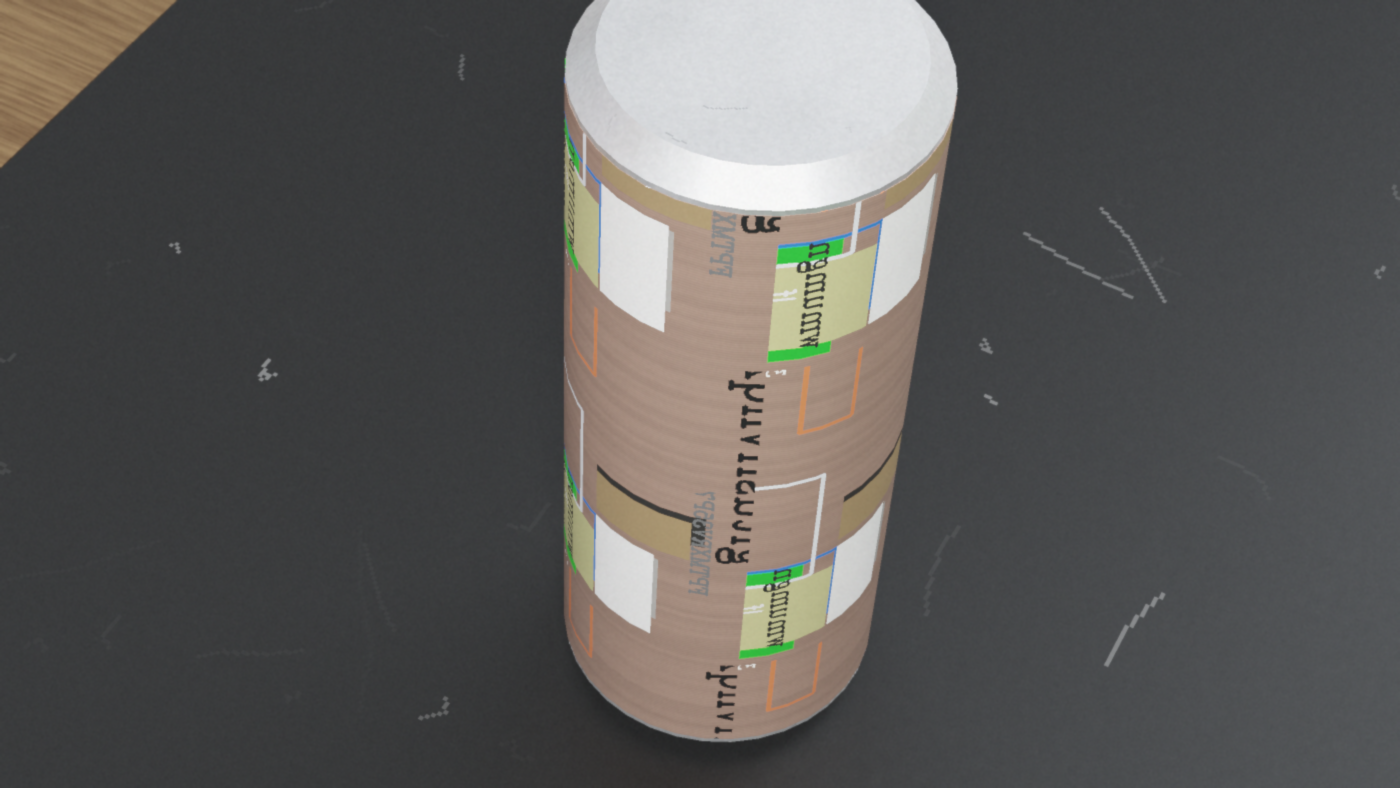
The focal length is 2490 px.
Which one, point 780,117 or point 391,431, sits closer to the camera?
point 780,117

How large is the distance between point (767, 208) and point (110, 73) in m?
0.243

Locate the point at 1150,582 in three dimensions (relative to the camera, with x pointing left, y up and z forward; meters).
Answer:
(-0.081, -0.034, 0.446)

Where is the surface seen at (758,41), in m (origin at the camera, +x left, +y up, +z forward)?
(-0.008, 0.047, 0.334)

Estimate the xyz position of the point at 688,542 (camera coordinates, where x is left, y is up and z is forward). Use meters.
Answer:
(0.002, -0.022, 0.375)

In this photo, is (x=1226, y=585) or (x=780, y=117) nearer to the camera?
(x=780, y=117)

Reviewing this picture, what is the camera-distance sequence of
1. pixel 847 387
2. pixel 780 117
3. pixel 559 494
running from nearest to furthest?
pixel 780 117, pixel 847 387, pixel 559 494

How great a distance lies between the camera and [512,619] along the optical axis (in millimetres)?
435

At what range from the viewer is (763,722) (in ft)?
1.354

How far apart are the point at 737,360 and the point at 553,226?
0.529 ft

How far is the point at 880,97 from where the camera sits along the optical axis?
328 mm

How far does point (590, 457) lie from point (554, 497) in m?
0.077

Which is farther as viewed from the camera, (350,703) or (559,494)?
(559,494)

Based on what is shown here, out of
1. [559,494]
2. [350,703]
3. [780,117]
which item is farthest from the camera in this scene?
[559,494]

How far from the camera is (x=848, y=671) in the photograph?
419mm

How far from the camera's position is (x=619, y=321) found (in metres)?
0.346

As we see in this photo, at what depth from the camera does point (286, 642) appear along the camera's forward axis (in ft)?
1.409

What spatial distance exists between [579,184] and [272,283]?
0.161 m

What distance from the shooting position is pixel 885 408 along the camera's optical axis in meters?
0.366

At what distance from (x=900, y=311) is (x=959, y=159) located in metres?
0.170

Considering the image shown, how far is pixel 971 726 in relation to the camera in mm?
424

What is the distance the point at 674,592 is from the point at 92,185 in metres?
0.178

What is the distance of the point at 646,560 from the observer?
383 millimetres
